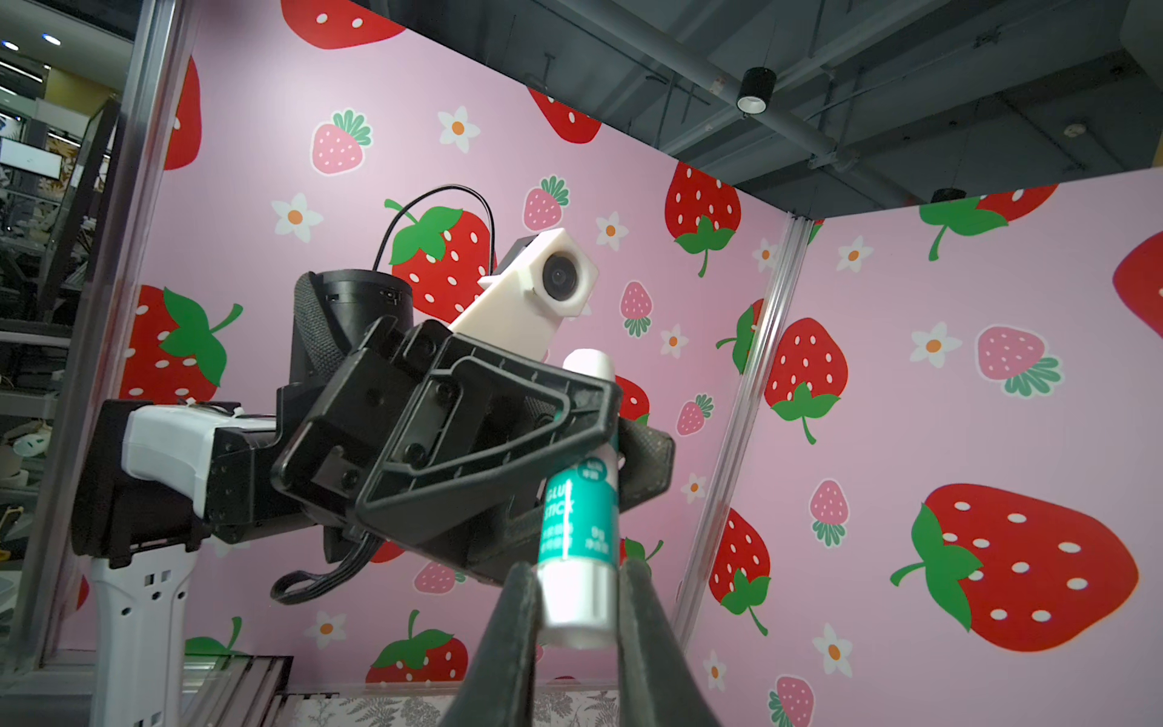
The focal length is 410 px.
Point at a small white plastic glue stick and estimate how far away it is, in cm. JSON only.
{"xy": [579, 526], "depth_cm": 9.1}
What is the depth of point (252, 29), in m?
0.519
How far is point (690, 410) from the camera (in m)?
0.799
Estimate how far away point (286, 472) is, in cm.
13.2
